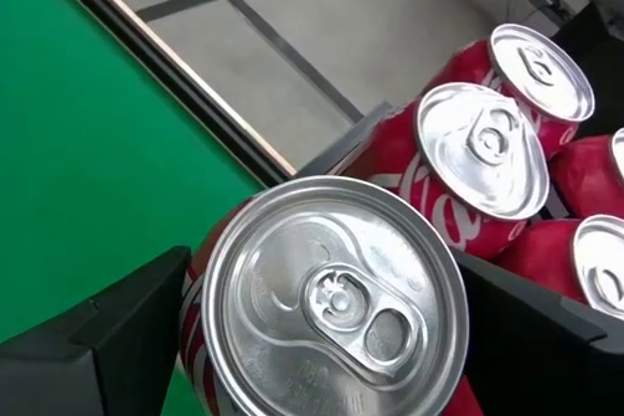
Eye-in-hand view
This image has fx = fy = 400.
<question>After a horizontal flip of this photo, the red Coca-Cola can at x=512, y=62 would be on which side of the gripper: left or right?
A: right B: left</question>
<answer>B</answer>
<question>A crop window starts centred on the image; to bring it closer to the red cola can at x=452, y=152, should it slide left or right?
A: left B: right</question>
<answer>B</answer>
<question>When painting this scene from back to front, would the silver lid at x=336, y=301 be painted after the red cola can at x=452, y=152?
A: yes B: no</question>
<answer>A</answer>
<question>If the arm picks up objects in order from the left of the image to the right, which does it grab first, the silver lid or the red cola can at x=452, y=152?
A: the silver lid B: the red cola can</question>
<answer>A</answer>
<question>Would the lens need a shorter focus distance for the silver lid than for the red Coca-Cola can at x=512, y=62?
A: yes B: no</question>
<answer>A</answer>
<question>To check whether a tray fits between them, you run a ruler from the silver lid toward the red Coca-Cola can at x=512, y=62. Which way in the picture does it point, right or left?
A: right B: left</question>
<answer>A</answer>
